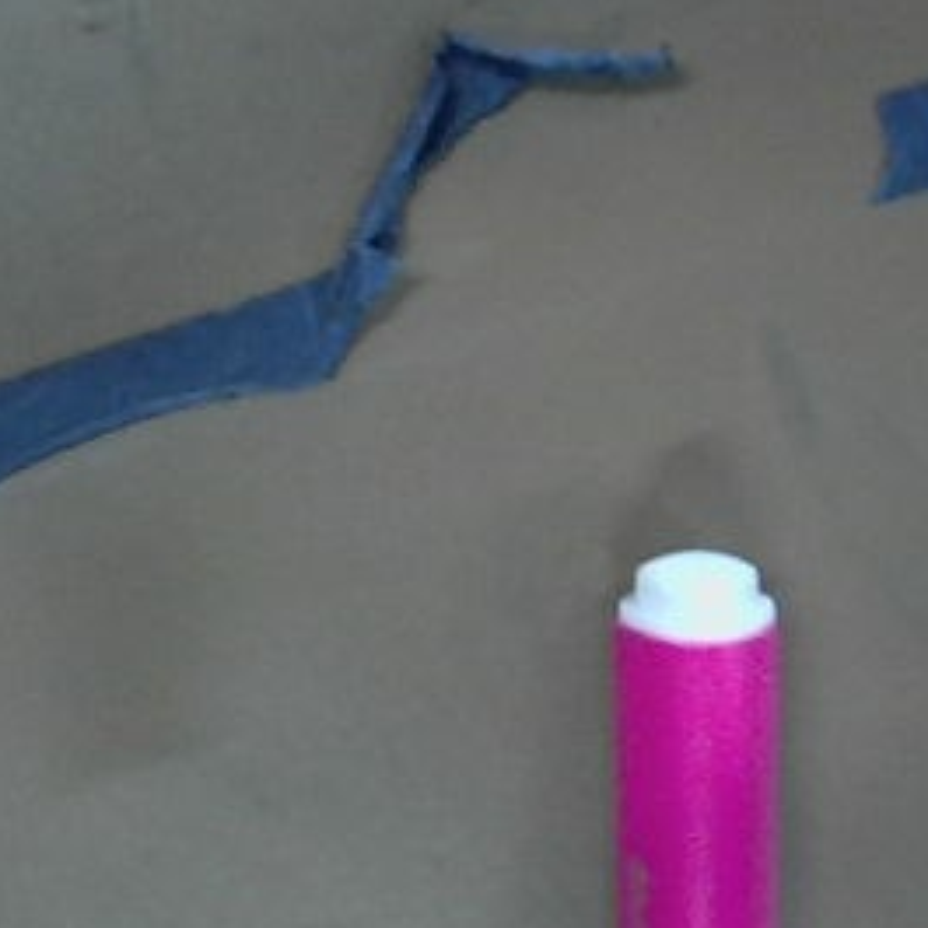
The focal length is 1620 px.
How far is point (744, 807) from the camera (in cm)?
15.9
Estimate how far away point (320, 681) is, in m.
0.165
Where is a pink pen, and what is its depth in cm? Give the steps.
Pixel: (698, 642)
Edge pixels: (621, 917), (775, 917)
Size in the image = 775 - 621 = 154 px
Actual size ≈ 1.6 cm
Distance from the camera = focal length * actual size / size in the image = 1620 * 1.6 / 154 = 16.8 cm
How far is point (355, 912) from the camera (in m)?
0.169
